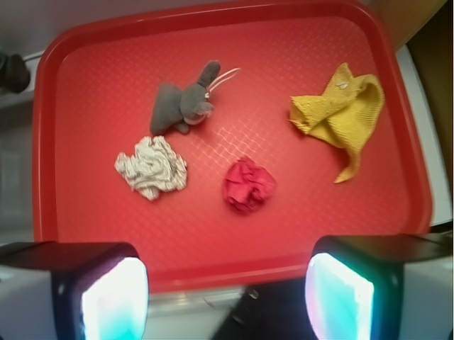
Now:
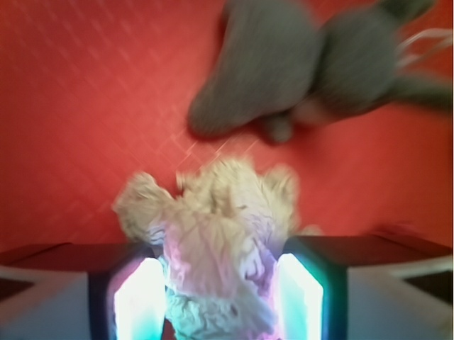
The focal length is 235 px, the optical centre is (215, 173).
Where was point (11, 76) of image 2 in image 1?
[86, 125]
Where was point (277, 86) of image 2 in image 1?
[167, 114]
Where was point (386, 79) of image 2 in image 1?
[194, 106]
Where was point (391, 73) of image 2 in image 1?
[196, 104]
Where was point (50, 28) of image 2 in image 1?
[97, 105]
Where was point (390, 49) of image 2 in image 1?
[197, 95]
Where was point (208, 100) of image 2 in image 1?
[151, 122]
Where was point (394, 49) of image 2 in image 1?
[198, 95]
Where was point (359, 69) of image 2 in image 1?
[187, 105]
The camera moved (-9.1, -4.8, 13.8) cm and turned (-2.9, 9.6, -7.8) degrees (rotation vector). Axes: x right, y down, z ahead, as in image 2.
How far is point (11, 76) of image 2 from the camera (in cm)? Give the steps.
Same point in image 1: (86, 125)
Lens distortion: too large to triangulate
Depth by eye ~ 8.4 cm
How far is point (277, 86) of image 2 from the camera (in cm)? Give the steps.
Same point in image 1: (167, 114)
Lens distortion: small
With the camera's turn undone = (167, 114) rotated by (2.9, -9.6, 7.8) degrees = (133, 89)
Disparity in x = 133 - 277 = -144 px
Pixels from centre = 133 - 215 = -82 px
Depth = (focal length * move right - pixels from centre * move ahead) / disparity = (235 * (-9.1) - (-82) * 13.8) / (-144) = (-2138.5 - (-1131.6)) / (-144) = -1006.9 / (-144) = 7.0 cm
